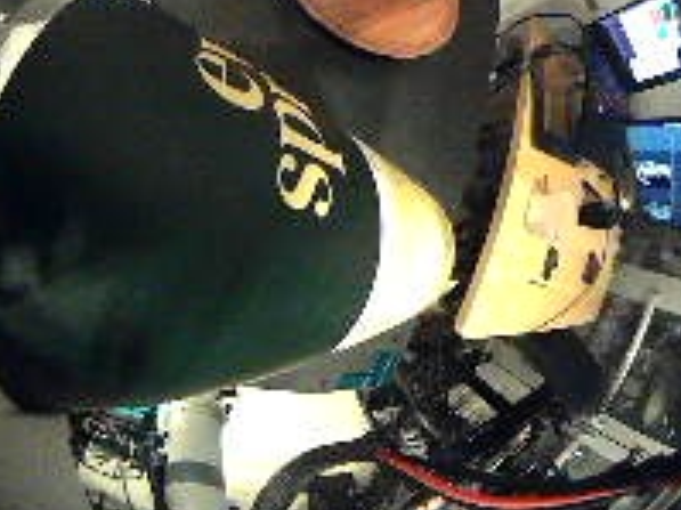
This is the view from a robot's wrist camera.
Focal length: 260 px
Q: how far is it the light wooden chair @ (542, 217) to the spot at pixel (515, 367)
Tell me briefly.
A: Estimated: 1.884 m.
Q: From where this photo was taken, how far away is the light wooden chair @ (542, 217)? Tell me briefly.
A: 0.440 m from the camera.
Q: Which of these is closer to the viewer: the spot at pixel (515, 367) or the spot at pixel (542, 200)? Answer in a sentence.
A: The spot at pixel (542, 200) sits closer.
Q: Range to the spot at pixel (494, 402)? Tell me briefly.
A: 1.304 m from the camera.
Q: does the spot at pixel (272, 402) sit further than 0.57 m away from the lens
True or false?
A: True.
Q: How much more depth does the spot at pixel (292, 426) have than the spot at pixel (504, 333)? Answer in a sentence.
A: That's about 0.961 m.
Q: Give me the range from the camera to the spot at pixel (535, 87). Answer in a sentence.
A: I'd estimate 0.400 m.
